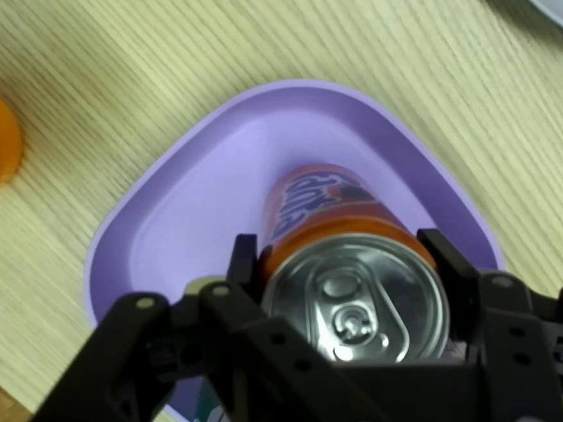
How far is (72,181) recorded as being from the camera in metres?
0.242

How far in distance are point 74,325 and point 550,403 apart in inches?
9.80

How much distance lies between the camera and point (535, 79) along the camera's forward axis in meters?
0.241

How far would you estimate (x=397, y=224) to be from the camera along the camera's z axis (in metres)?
0.155

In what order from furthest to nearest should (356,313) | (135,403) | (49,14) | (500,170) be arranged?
(500,170) → (49,14) → (356,313) → (135,403)

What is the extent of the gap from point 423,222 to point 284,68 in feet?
0.344

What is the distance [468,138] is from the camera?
0.247 meters

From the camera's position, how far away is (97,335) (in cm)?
10.2

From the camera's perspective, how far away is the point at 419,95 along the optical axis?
24.0cm

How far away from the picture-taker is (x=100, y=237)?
0.223 meters

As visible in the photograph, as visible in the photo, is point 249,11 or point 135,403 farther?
point 249,11

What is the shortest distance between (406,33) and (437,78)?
0.027 m

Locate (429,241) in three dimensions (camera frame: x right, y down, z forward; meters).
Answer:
(0.048, 0.010, 0.159)

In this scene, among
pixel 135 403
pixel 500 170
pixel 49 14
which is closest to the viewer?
pixel 135 403

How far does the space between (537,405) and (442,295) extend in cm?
6.4

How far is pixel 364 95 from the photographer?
0.734 feet

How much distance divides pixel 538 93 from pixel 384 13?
8.7cm

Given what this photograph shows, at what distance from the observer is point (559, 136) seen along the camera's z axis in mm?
249

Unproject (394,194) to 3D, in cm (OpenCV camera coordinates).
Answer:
(5.7, -0.8, 24.5)

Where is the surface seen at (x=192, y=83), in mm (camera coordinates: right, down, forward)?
(-45, -64, 233)

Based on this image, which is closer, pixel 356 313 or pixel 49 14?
pixel 356 313

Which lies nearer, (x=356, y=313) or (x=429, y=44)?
(x=356, y=313)

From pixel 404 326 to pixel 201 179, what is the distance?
135 millimetres
